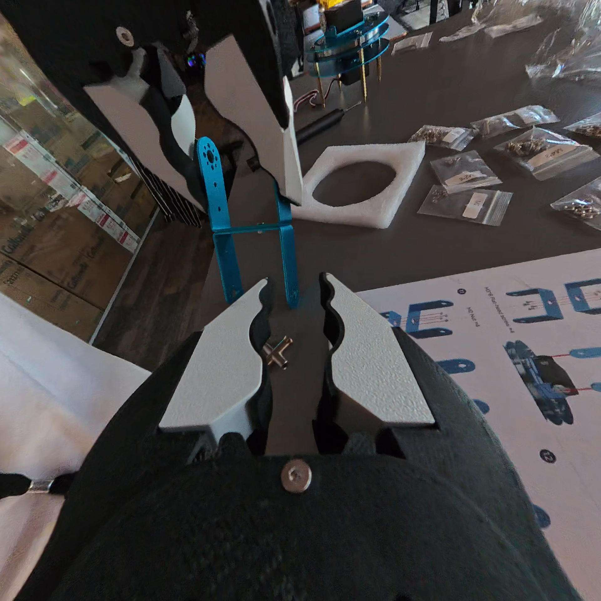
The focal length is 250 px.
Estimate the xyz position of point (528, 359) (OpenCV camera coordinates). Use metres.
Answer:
(0.124, 0.032, 0.137)

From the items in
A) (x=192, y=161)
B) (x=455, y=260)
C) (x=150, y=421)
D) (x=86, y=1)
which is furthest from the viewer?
(x=455, y=260)

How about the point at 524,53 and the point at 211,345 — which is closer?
the point at 211,345

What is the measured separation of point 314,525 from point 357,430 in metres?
0.029

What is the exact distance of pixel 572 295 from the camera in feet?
0.489

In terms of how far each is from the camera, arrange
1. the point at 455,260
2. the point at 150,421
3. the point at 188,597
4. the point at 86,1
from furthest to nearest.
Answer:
1. the point at 455,260
2. the point at 86,1
3. the point at 150,421
4. the point at 188,597

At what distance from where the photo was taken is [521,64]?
0.311 meters

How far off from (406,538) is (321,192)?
294 millimetres

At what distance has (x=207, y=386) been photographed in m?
0.073

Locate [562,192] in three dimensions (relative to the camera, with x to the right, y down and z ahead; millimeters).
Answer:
(200, -82, 193)

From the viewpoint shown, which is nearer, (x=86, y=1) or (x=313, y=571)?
(x=313, y=571)

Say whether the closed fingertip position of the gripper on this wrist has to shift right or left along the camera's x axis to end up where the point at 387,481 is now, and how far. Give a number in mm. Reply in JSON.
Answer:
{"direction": "right", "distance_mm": 19}

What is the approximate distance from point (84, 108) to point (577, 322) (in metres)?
0.280

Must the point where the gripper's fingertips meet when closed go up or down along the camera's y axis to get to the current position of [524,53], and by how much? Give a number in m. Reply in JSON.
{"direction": "up", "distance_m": 0.305}

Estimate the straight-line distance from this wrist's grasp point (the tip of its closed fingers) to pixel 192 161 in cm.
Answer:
10.6

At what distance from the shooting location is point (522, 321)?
14.9 cm

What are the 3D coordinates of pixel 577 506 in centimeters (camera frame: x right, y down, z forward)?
(11.0, 8.2, 10.0)

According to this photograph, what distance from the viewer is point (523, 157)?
223mm

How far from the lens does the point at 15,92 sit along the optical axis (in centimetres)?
193.5

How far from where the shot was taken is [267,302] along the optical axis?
12.3cm

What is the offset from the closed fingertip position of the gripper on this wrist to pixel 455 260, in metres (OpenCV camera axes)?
(0.117, -0.017, 0.034)

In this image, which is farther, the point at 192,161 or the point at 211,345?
the point at 192,161

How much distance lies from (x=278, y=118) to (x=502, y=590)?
160 millimetres

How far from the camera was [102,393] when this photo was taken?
253 mm

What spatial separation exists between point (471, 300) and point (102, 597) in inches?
7.77

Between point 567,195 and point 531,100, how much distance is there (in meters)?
0.158

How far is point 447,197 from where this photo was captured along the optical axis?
224 mm
